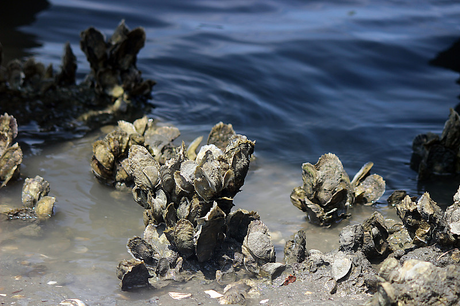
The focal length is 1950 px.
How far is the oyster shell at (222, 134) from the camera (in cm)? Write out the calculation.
Endpoints: (230, 124), (220, 149)
Real span ≈ 5.1 cm
Span in pixels = √((230 - 220)² + (149 - 124)²) = 27 px
Depth = focal length × real span / span in pixels = 1950 × 5.1 / 27 = 368.3 cm
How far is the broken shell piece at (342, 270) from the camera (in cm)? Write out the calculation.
Endpoints: (337, 258), (337, 281)
Real span ≈ 3.8 cm
Span in pixels = 281 - 258 = 23 px
Depth = focal length × real span / span in pixels = 1950 × 3.8 / 23 = 322.2 cm
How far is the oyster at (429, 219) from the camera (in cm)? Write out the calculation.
Endpoints: (423, 193), (452, 245)
Real span ≈ 10.1 cm
Span in pixels = √((452 - 423)² + (245 - 193)²) = 60 px
Depth = focal length × real span / span in pixels = 1950 × 10.1 / 60 = 328.2 cm
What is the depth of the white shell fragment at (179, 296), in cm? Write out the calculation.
Endpoints: (167, 293), (191, 295)
Real span ≈ 4.0 cm
Span in pixels = √((191 - 167)² + (295 - 293)²) = 24 px
Depth = focal length × real span / span in pixels = 1950 × 4.0 / 24 = 325.0 cm
